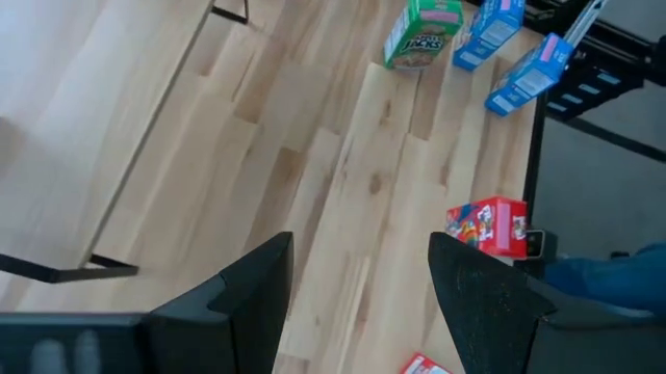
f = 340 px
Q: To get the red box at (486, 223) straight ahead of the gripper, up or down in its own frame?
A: down
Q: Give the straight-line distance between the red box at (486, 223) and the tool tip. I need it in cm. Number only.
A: 36.9
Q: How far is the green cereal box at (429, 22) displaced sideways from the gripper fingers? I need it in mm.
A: right by 118
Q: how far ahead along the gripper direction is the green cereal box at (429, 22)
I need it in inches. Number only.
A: 16.5
